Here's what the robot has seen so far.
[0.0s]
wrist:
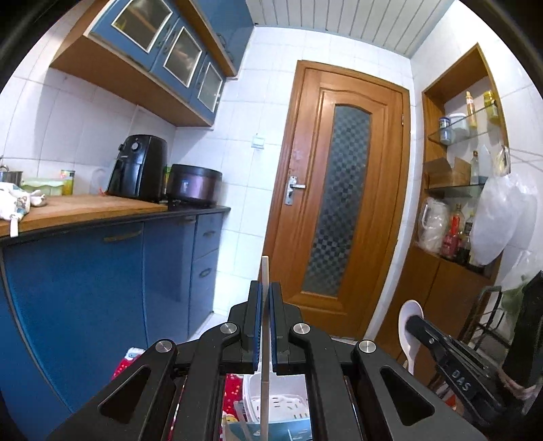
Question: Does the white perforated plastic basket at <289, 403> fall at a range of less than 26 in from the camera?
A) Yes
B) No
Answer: A

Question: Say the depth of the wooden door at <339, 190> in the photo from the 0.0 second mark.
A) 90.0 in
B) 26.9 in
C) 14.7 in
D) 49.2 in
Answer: D

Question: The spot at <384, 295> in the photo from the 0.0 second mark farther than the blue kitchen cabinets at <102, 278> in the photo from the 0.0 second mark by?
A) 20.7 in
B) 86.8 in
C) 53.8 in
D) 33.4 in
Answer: D

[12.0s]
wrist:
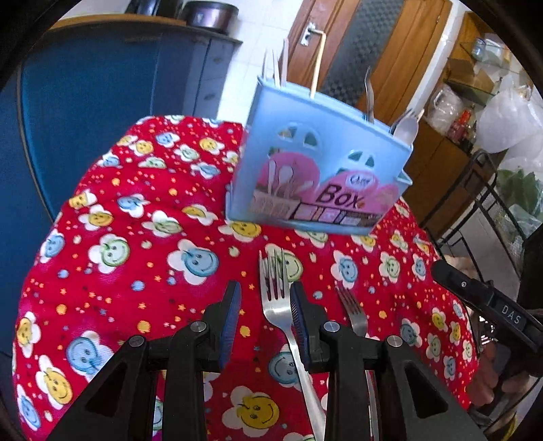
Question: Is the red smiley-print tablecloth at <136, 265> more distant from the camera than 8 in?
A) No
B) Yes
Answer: A

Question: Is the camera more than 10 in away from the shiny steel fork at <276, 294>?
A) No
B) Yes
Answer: A

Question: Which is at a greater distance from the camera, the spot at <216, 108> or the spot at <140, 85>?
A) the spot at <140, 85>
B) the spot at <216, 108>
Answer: B

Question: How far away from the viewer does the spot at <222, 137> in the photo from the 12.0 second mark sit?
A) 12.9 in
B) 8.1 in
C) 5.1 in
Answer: A

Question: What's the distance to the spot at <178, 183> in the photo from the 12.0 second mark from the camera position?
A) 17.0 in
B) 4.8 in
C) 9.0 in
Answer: C

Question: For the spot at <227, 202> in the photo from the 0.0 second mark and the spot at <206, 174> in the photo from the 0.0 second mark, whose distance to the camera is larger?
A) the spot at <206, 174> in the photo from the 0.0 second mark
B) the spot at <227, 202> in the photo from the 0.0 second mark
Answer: B

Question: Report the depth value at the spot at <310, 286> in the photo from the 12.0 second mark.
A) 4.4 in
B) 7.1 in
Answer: B

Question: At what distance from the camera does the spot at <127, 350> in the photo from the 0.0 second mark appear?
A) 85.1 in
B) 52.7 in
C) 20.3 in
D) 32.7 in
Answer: C

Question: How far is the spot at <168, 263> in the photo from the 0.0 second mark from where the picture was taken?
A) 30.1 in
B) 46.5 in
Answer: A

